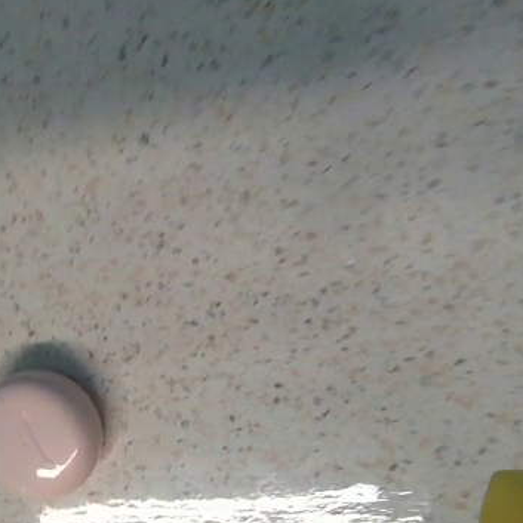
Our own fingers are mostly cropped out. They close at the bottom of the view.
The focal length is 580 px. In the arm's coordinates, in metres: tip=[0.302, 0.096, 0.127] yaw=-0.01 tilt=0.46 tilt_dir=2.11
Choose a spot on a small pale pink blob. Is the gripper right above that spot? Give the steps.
Small pale pink blob: at (39, 421)
Spot straight below the gripper: (272, 360)
Offset right in the picture: about -0.084 m
Offset up in the picture: about -0.023 m
Picture right, in the arm's axes = (cos(yaw), sin(yaw)) = (cos(-0.01), sin(-0.01)) = (1.000, -0.010)
Picture up, in the arm's axes = (-sin(yaw), cos(yaw)) = (0.010, 1.000)
Move = offset right * picture right + offset up * picture up = -0.084 * (1.000, -0.010) + (-0.023) * (0.010, 1.000) = (-0.084, -0.022) m
Target = tip + move = (0.302, 0.096) + (-0.084, -0.022) = (0.218, 0.074) m
Distance to move = sqrt((-0.084)^2 + (-0.022)^2) = 0.087 m
Lined up (within 0.02 m)? 0.087 >= 0.02, so no
